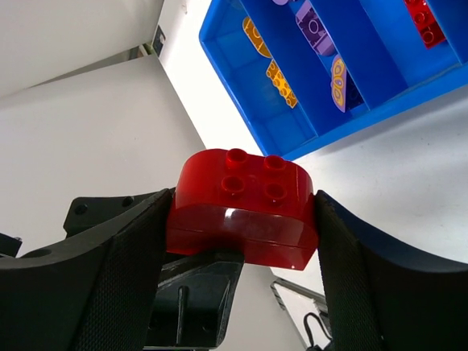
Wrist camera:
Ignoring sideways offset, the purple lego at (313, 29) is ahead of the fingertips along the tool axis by 23.3 centimeters.
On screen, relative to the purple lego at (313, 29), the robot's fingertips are lower.
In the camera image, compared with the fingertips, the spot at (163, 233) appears lower.
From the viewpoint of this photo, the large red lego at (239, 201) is 11.9 centimeters away.
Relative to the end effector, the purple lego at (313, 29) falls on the right.
